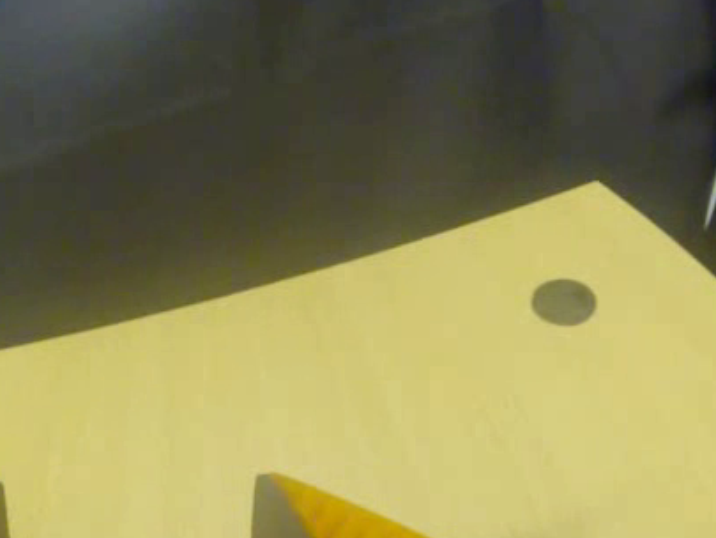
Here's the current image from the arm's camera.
Q1. When you look at this picture and think about how far things are from the camera, which would you say is nearer, the spot at (x=589, y=285) or the spot at (x=416, y=407)?
A1. The spot at (x=416, y=407), I think.

Q2. When you look at this picture and think about how far things are from the camera, which would you say is nearer, the spot at (x=594, y=218) or the spot at (x=244, y=41)?
A2. The spot at (x=244, y=41), I think.

Q3. Length of the straight line joining the spot at (x=554, y=299) and the spot at (x=416, y=407)?
A3. I'd say 156 mm.

Q4. Kindly provide the distance between the spot at (x=244, y=41) and the spot at (x=103, y=384).
A4. 351 mm or so.

Q5. Check whether the distance from the camera to the spot at (x=296, y=91) is below 1100 mm.
A5. yes

Q6. How far does the spot at (x=103, y=384) lie from the point of view of this shot?
A6. The depth is 434 mm.

Q7. distance camera the spot at (x=554, y=299)
A7. Close to 449 mm.

Q8. For the log: distance between the spot at (x=296, y=91) and the spot at (x=589, y=285)?
A8. Best guess: 312 mm.

